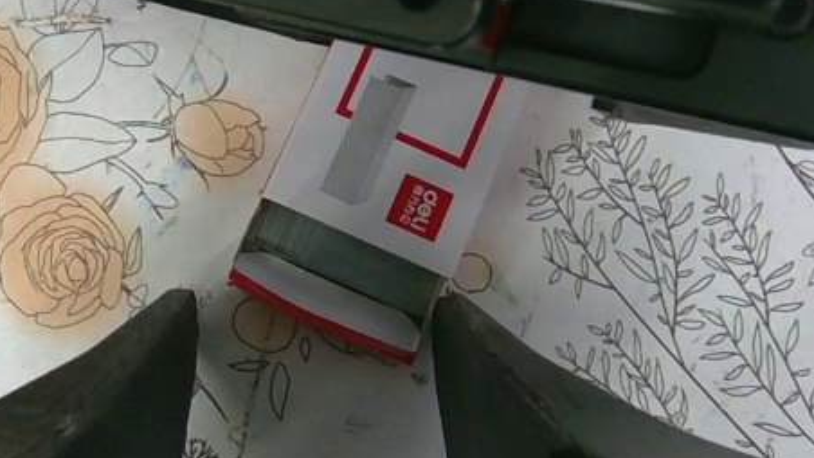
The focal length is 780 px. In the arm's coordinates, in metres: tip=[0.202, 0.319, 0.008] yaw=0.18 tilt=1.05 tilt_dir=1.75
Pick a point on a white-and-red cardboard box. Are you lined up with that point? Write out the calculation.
White-and-red cardboard box: at (386, 170)
Spot straight below the gripper: (313, 312)
Gap right in the image ~ 0.014 m
Gap up in the image ~ 0.026 m
Image right, in the arm's axes = (cos(yaw), sin(yaw)) = (cos(0.18), sin(0.18)) = (0.984, 0.179)
Image up, in the arm's axes = (-sin(yaw), cos(yaw)) = (-0.179, 0.984)
Move = gap right * image right + gap up * image up = 0.014 * (0.984, 0.179) + 0.026 * (-0.179, 0.984) = (0.009, 0.028) m
Target = tip + move = (0.202, 0.319) + (0.009, 0.028) = (0.211, 0.347) m
Length of the move = sqrt(0.009**2 + 0.028**2) = 0.029 m
Lined up (within 0.02 m)? 0.029 >= 0.02, so no
